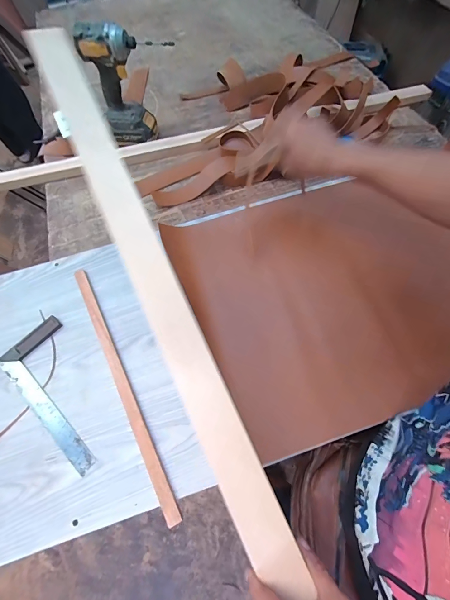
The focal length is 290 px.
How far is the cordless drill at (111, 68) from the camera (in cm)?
66.9
